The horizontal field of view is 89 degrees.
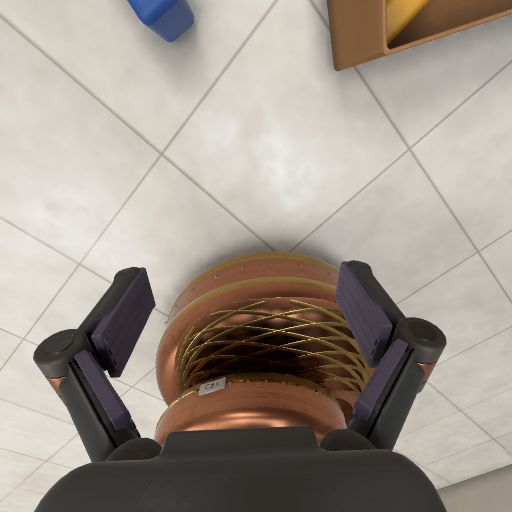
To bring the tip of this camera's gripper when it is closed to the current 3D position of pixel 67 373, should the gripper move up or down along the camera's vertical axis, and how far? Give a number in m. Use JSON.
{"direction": "down", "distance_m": 0.024}

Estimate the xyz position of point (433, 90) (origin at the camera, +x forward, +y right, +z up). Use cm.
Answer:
(47.3, 32.3, 30.1)

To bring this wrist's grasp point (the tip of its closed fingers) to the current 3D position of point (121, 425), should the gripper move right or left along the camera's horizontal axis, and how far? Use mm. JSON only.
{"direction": "left", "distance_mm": 30}

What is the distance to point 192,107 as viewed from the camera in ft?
1.55

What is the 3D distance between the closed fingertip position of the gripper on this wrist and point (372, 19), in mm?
350

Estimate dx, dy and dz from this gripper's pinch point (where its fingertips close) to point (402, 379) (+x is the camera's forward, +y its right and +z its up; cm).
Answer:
(-5.6, 5.0, -2.4)

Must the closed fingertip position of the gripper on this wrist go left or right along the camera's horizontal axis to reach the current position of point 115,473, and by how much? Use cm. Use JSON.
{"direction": "left", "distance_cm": 1.9}

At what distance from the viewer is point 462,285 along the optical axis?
0.71 metres

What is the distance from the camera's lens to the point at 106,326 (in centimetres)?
9.4

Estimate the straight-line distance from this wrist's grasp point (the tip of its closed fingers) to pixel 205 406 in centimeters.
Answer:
34.1

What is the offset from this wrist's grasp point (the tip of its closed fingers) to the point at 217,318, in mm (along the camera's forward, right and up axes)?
(337, -64, -100)

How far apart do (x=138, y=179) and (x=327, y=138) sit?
0.39 meters

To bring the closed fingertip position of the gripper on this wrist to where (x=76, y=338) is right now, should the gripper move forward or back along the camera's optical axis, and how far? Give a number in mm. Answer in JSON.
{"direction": "back", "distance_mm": 47}

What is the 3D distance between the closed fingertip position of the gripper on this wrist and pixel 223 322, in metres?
0.37

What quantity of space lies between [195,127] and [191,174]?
3.49 inches

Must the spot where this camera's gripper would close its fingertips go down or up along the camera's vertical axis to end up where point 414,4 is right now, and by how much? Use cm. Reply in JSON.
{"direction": "up", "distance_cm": 30.9}

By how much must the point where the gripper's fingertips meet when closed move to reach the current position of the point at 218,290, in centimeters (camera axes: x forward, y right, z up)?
(38.3, -6.9, -5.5)

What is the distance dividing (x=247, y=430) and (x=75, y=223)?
666mm

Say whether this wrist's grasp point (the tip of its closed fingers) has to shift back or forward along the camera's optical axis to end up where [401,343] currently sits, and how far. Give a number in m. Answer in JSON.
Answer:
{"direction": "back", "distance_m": 0.050}

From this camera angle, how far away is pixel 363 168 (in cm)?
54.0
